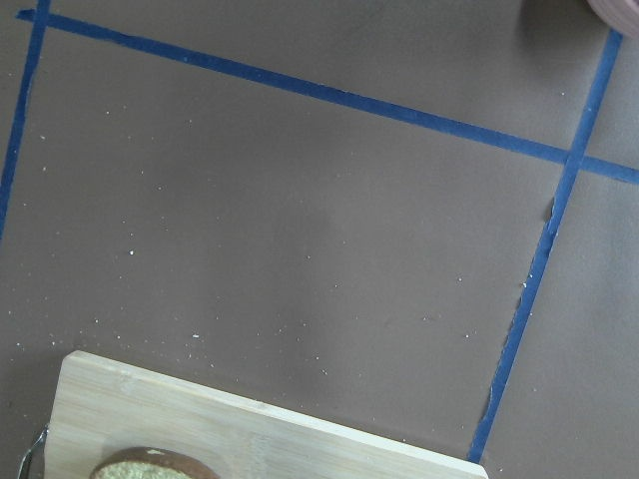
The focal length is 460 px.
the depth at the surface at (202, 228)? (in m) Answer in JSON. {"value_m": 0.349}
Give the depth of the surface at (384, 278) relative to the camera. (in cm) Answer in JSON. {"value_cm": 34.4}
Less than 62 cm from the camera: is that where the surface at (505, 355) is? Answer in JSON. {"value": true}
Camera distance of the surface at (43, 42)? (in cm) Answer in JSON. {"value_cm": 34.1}
